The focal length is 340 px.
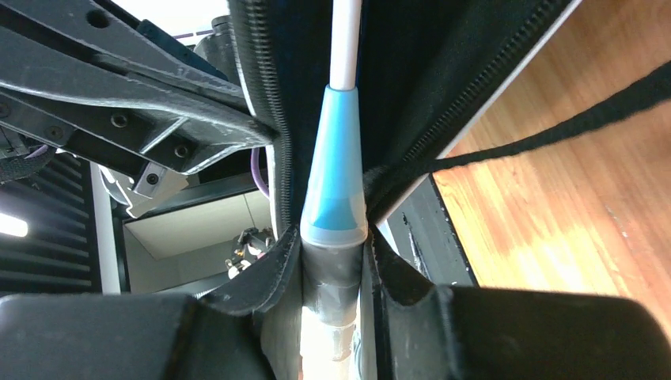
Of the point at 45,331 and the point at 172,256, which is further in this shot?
the point at 172,256

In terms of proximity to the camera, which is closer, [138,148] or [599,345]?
[599,345]

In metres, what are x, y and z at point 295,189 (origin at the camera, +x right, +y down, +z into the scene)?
(-0.014, 0.001, 0.132)

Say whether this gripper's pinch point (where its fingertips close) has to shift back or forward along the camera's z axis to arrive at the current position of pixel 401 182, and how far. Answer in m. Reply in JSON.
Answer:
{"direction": "back", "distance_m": 0.030}

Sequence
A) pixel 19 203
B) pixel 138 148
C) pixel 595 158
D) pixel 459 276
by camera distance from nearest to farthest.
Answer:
1. pixel 595 158
2. pixel 138 148
3. pixel 459 276
4. pixel 19 203

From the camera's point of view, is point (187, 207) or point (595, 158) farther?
point (187, 207)

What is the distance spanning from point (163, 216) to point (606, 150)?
4.525m

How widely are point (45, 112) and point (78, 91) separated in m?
0.030

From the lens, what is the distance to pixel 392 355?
0.199 feet

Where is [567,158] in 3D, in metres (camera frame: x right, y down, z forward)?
(0.098, -0.012, 0.140)

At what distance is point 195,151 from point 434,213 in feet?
0.591

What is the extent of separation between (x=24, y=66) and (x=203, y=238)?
462.2 cm

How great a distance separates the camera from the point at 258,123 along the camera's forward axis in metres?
0.118

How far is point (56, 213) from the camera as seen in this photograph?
130.40 inches

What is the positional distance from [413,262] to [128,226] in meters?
4.504

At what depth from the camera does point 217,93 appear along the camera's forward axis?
0.121 m

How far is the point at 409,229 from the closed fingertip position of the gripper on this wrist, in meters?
0.182

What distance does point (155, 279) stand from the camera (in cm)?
423.8

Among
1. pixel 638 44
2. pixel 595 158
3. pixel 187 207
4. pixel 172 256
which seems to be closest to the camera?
pixel 638 44

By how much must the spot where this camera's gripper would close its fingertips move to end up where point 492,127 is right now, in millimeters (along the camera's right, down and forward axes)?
(91, -50, 30)

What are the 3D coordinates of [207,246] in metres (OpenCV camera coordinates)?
(-1.681, 0.790, 4.577)

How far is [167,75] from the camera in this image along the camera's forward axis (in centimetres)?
12.3

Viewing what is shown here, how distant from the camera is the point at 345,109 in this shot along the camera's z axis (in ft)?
0.328

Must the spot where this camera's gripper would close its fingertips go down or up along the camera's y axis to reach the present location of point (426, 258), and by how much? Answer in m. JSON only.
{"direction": "down", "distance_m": 0.044}

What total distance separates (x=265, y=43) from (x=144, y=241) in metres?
4.766

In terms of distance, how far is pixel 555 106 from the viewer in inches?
5.50

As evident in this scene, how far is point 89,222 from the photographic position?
11.997 ft
